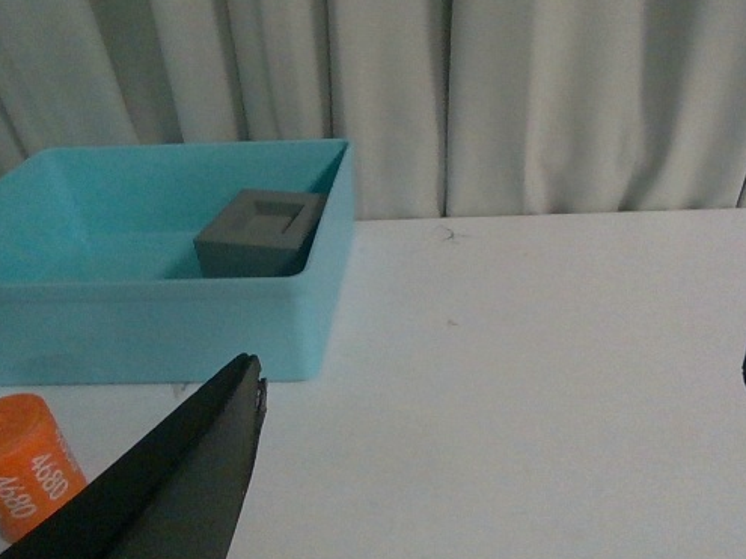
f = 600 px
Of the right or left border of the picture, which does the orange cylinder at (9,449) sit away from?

Right

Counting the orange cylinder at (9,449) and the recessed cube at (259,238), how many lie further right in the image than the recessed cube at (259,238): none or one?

None

